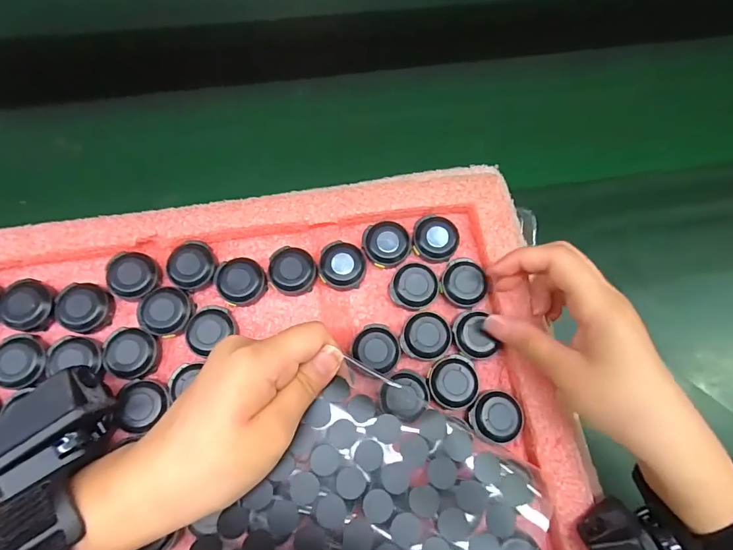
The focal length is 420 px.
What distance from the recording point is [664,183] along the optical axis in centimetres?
38.7

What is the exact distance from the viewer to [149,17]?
21.57 inches

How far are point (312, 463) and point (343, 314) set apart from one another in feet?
0.297

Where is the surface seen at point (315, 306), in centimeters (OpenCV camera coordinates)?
(-3.2, 2.0, 26.6)

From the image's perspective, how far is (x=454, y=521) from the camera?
0.191 metres

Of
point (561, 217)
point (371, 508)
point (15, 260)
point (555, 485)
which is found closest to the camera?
point (371, 508)

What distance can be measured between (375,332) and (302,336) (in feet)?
0.212

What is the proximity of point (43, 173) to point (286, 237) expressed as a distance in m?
0.261

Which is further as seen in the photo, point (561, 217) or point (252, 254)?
point (561, 217)

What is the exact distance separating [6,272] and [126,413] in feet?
0.405

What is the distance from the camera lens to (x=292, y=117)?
0.447 metres

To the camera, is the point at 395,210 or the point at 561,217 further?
the point at 561,217

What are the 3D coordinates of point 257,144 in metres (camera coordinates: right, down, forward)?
(-0.114, -0.137, 0.442)

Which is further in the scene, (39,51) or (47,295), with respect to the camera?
(39,51)

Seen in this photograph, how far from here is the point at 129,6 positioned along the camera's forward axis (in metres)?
0.539

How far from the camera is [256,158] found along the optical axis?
44.5 centimetres

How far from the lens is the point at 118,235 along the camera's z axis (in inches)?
10.22

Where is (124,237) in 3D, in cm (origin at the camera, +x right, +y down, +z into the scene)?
(-14.9, -2.3, 26.0)

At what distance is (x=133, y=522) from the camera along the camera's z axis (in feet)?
0.555

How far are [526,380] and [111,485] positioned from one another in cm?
21.1

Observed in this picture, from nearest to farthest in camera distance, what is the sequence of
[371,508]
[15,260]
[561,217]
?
[371,508], [15,260], [561,217]

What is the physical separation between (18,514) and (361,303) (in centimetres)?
18.4

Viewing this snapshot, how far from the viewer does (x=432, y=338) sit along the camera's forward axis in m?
0.251
